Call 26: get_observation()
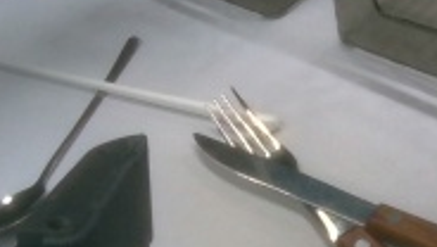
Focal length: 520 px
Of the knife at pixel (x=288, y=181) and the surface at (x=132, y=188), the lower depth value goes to the surface at (x=132, y=188).
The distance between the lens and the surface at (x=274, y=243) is 22.3 cm.
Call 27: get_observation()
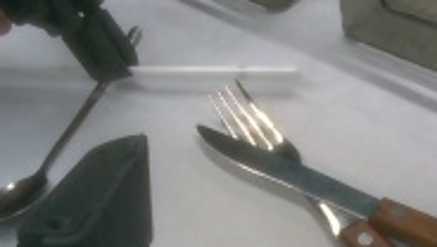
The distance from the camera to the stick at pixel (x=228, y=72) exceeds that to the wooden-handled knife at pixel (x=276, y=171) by 6.8 cm.
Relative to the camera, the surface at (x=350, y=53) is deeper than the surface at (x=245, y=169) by 4.5 cm.
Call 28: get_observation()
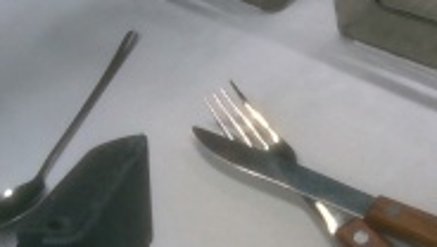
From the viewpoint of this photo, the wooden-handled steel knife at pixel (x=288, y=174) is 23.8 cm away.
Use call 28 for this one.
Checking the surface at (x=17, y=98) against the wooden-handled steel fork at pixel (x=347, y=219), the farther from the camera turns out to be the surface at (x=17, y=98).
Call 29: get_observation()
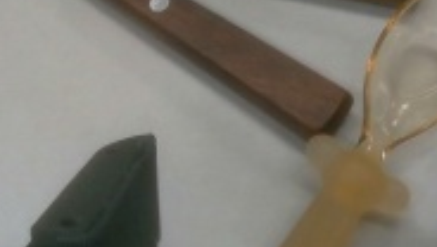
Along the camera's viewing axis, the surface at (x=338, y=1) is 15.1 cm out.
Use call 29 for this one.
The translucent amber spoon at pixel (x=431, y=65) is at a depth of 13.8 cm.
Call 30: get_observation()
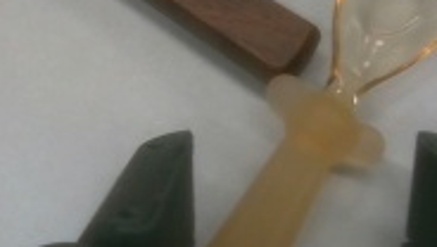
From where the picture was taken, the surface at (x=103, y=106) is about 12.3 cm away.
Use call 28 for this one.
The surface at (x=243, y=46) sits 33.3 cm from the camera.
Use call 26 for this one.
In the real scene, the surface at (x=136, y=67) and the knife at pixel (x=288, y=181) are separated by 15.8 cm, point to point.
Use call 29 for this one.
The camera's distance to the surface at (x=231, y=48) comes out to 13.9 cm.
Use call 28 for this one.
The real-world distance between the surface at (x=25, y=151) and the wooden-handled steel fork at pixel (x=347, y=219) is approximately 19.9 cm.
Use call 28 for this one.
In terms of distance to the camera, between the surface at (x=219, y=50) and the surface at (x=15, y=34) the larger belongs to the surface at (x=15, y=34).
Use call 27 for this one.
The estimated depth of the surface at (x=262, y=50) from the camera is 32.4 cm.
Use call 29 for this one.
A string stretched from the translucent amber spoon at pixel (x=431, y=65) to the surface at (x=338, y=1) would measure 3.3 cm.
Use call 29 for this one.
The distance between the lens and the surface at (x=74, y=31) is 16.4 cm.
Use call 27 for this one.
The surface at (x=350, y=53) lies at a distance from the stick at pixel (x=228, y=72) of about 7.3 cm.
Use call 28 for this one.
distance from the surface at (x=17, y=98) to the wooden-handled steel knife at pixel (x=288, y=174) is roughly 21.0 cm
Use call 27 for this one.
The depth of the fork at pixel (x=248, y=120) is 28.1 cm.
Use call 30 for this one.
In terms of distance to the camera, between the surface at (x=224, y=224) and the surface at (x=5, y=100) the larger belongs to the surface at (x=5, y=100).
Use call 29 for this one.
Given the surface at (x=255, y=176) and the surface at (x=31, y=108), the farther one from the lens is the surface at (x=31, y=108).
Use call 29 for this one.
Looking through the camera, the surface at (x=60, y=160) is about 14.8 cm away.
